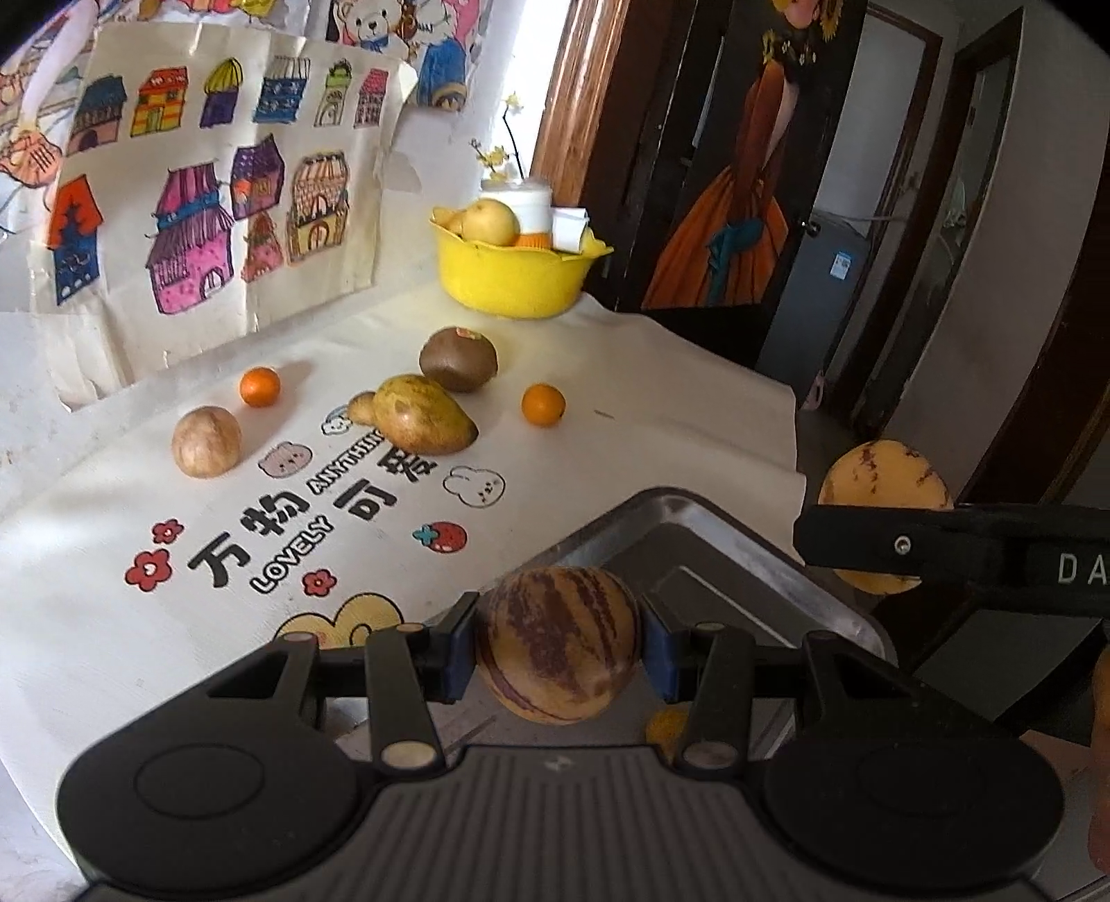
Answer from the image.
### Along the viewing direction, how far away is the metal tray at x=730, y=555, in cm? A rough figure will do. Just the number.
33

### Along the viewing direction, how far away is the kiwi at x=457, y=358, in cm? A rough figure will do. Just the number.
40

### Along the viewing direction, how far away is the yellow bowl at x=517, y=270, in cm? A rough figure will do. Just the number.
50

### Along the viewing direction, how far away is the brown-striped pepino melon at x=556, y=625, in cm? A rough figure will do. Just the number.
12

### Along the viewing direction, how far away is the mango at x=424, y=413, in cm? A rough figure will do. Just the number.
32

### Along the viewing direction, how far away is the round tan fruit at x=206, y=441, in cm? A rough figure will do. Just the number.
26

